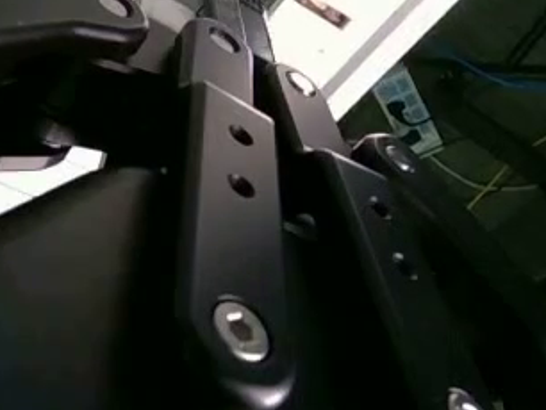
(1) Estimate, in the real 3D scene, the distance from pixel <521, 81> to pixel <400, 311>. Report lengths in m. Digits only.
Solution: 1.4
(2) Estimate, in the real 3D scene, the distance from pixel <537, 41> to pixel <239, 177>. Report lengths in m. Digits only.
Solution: 1.4
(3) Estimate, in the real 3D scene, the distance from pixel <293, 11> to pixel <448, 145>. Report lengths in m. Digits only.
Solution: 1.2
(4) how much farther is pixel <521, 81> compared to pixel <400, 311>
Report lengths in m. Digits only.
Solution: 1.3
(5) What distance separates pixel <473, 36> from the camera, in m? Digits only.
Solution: 1.3
